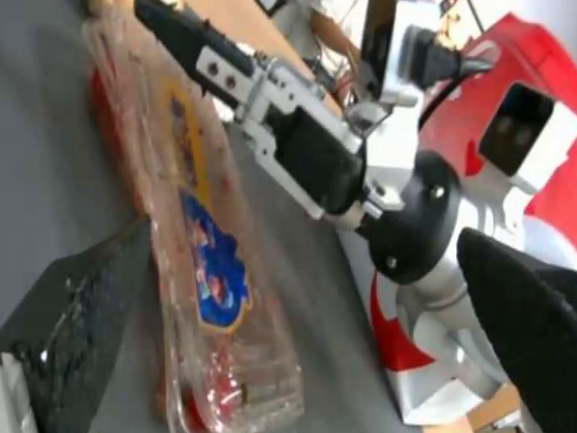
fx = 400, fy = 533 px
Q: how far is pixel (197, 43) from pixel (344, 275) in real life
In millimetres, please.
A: 308 millimetres
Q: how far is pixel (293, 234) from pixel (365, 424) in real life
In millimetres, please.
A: 148 millimetres
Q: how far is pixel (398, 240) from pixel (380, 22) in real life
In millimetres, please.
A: 87 millimetres
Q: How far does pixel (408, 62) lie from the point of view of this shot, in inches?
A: 7.8 inches
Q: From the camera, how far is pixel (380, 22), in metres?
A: 0.207 metres
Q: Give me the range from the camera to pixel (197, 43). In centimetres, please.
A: 19.6 centimetres
